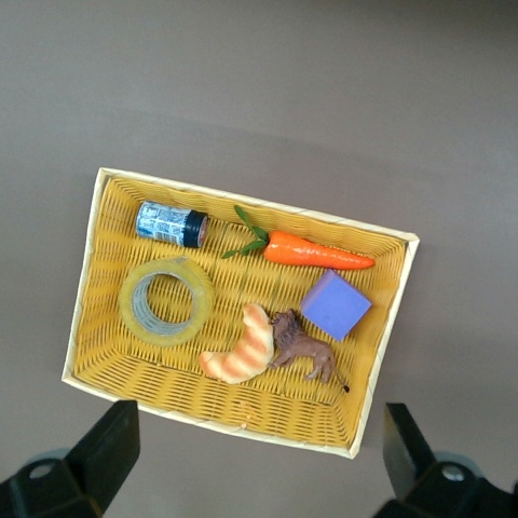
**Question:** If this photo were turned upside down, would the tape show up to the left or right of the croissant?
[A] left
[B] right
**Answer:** [B]

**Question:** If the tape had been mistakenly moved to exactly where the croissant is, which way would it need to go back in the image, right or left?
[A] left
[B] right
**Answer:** [A]

